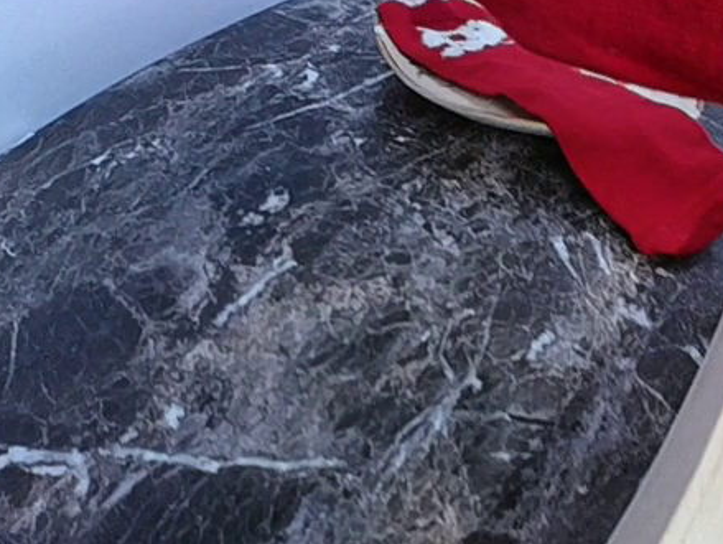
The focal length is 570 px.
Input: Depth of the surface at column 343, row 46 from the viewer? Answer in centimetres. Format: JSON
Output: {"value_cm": 34}
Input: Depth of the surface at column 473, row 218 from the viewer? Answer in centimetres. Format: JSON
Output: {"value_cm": 25}
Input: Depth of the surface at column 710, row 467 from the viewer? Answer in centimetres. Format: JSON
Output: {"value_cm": 12}
